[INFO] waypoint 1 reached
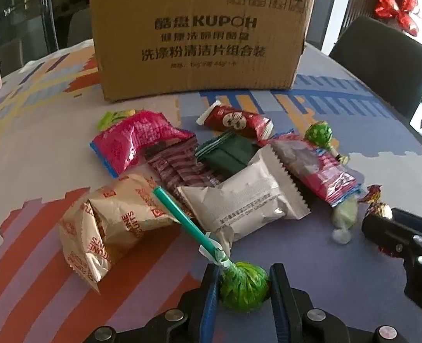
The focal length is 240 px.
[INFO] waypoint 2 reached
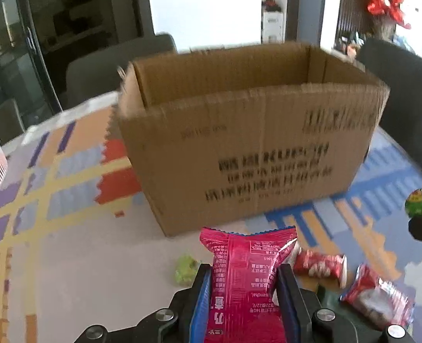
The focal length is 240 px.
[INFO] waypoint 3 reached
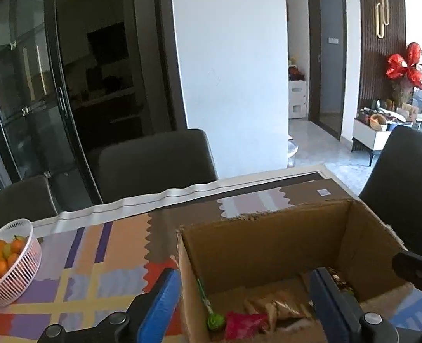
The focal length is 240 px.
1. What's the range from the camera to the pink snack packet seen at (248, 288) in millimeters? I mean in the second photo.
96
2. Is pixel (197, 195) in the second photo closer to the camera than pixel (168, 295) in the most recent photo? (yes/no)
No
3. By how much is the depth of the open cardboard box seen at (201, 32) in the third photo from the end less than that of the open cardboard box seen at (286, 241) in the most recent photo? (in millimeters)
72
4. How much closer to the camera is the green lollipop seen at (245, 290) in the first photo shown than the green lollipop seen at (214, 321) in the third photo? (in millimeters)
167
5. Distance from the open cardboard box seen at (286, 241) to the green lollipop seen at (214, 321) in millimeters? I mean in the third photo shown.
141
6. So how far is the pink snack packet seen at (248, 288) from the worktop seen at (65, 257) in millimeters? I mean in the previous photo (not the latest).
255
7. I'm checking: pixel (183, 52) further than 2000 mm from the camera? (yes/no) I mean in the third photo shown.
No
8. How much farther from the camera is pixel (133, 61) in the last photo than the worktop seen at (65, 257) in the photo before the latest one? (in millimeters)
1098
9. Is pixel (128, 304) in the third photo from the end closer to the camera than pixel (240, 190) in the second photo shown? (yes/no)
Yes
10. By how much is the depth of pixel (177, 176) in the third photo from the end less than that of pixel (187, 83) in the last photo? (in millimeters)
1043
